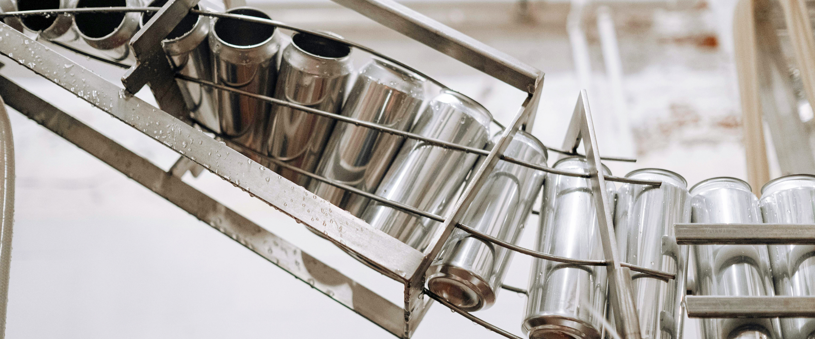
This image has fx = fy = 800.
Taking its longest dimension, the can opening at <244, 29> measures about 6.1 cm.
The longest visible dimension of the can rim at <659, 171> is 5.5 cm.
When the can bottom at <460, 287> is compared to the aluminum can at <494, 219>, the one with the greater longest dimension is the aluminum can.
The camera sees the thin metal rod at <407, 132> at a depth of 68.1 cm.
